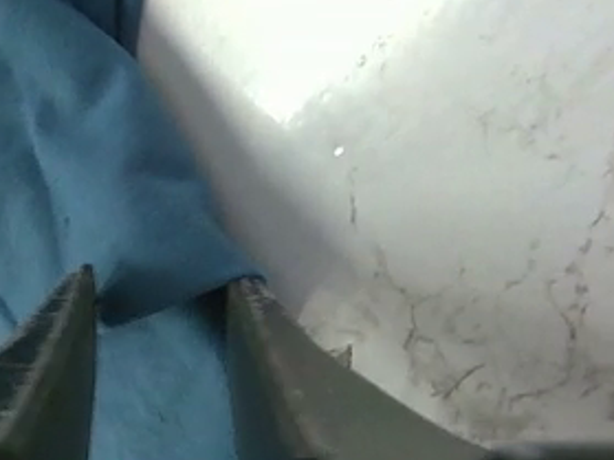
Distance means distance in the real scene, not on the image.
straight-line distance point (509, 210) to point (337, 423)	2.3 inches
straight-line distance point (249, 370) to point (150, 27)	3.4 inches
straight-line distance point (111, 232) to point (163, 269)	0.5 inches
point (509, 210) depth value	5.3 inches
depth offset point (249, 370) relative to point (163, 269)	-1.9 inches
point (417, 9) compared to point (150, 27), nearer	Point (417, 9)
